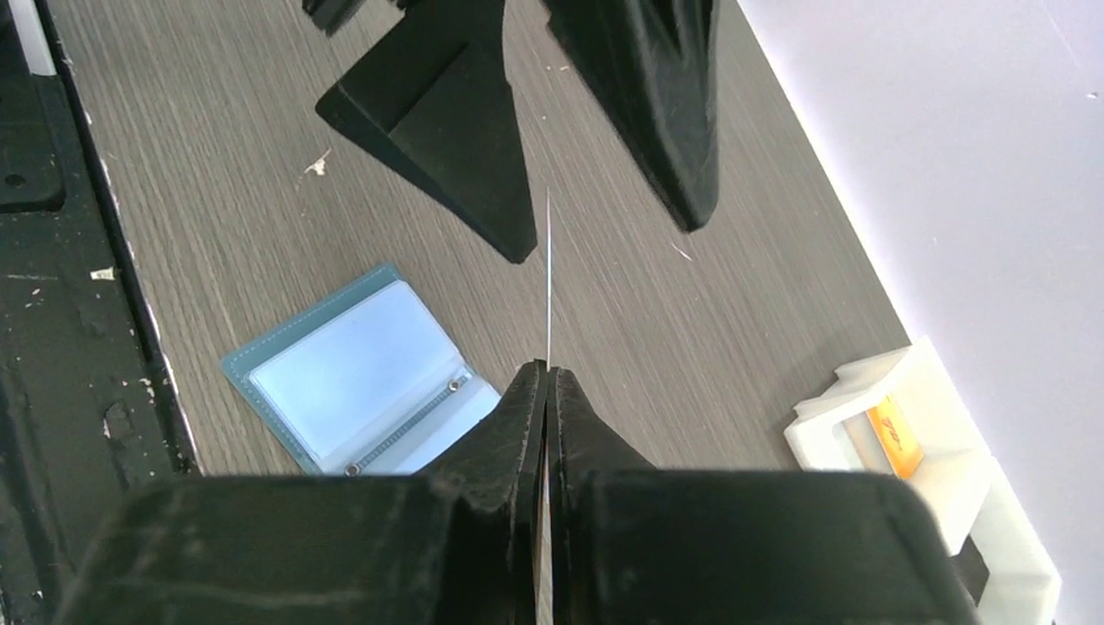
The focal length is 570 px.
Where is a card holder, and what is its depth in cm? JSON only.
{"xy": [358, 383], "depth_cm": 28.4}
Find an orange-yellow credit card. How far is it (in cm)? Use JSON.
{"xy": [891, 429], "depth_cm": 51.3}
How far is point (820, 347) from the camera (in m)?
0.55
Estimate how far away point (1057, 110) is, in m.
0.54
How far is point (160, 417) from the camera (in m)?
0.24
